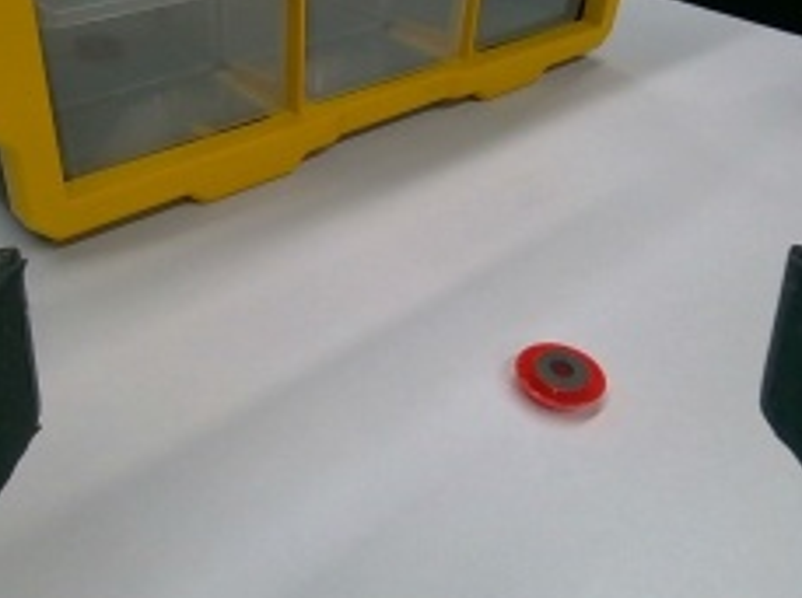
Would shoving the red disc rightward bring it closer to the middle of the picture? no
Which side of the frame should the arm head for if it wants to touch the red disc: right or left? right
